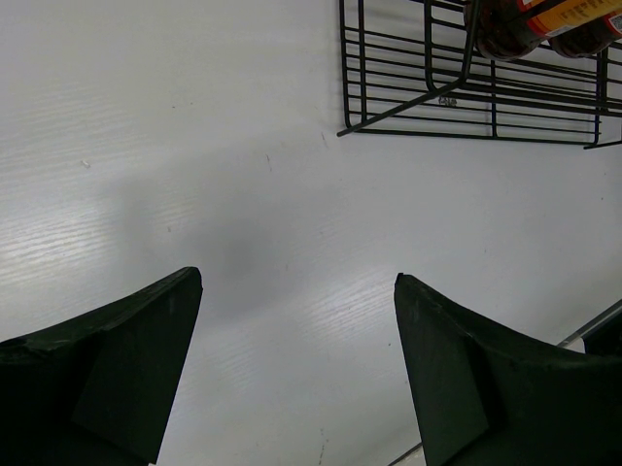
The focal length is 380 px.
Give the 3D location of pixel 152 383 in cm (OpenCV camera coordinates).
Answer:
(-4.5, 4.1, 10.6)

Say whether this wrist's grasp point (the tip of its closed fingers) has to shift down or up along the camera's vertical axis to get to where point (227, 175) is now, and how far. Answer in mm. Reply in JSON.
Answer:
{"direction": "up", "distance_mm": 73}

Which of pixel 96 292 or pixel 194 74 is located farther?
pixel 194 74

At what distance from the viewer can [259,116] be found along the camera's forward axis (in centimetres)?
35.8

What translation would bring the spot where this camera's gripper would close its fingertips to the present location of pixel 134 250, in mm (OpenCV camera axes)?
(-143, -4, 171)

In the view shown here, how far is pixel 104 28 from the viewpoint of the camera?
30.2 cm

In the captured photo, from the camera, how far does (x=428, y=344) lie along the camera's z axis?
4.20 inches

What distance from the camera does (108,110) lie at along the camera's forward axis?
30.6 centimetres

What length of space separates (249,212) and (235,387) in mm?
168

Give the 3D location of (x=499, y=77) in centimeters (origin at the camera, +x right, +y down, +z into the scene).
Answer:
(23.9, -20.2, 48.0)

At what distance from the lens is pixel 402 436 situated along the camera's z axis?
17.84 inches

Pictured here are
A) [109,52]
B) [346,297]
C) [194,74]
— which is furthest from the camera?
[346,297]

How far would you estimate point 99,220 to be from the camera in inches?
12.15

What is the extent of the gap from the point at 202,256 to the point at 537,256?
461mm

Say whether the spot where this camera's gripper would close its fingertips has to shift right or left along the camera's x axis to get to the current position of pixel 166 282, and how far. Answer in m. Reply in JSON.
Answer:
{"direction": "left", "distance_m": 0.042}

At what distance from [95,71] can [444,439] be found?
34.4 cm

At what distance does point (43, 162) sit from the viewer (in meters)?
0.290

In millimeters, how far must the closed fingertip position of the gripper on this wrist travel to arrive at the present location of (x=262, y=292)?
228

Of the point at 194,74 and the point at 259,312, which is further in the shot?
the point at 259,312

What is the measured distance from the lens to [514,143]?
0.503m

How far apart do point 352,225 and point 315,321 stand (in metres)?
0.108

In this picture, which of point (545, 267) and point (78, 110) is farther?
point (545, 267)

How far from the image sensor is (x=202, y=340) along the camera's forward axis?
348 millimetres

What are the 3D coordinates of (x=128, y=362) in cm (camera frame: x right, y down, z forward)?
(-4.5, 3.1, 9.3)

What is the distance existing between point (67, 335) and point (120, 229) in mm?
259

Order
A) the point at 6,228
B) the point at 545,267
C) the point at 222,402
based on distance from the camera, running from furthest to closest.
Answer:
the point at 545,267 > the point at 222,402 > the point at 6,228

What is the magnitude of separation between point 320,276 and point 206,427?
0.588ft
